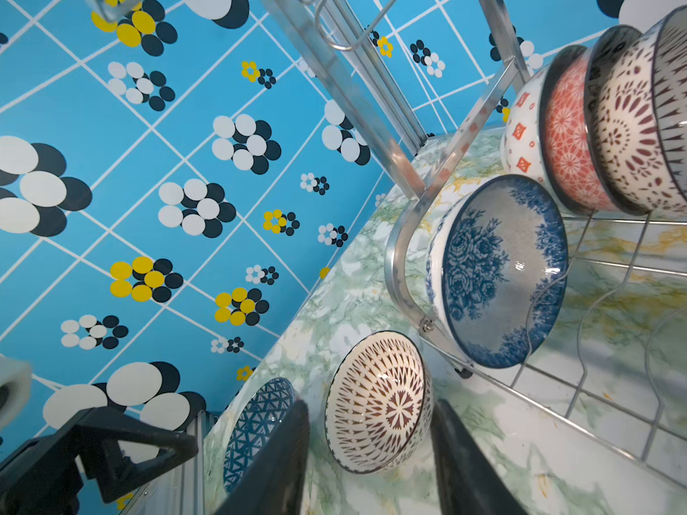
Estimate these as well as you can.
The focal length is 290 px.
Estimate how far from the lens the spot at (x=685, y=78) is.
Approx. 17.4cm
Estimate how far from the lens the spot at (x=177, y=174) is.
Approx. 51.8cm
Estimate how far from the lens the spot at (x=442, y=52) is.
Approx. 47.9cm
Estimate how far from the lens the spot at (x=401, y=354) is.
Approx. 29.1cm
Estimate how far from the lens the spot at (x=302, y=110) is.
Approx. 58.1cm
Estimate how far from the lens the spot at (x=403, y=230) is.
Approx. 21.1cm
